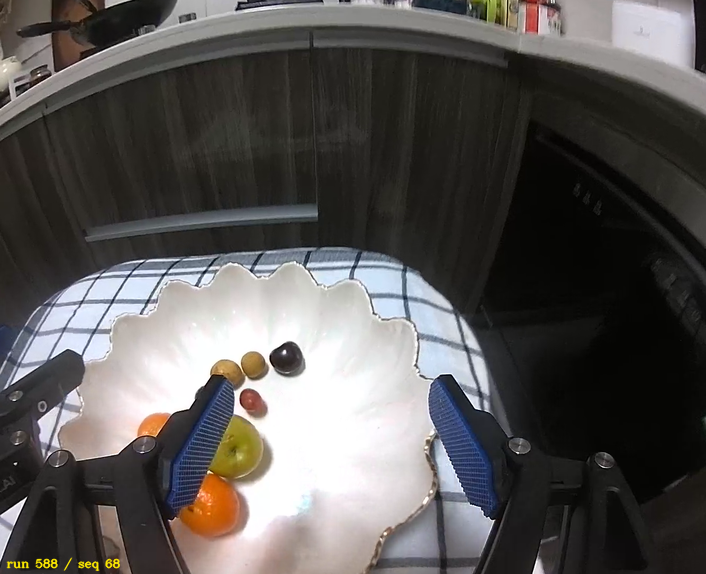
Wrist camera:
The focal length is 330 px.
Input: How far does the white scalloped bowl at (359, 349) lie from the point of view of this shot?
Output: 27.0 cm.
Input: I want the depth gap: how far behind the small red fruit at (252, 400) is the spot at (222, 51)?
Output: 16.5 cm.
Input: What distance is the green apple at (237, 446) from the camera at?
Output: 18.8 cm.
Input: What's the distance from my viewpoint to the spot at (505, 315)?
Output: 68.4 cm.
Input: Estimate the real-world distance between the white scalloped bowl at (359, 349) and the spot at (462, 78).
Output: 51.3 cm.
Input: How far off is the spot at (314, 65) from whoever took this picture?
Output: 45.0 cm.
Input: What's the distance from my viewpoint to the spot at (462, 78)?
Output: 47.7 cm.
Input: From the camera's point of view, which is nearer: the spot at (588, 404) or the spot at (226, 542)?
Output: The spot at (226, 542).
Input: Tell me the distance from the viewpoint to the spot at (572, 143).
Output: 39.2 cm.
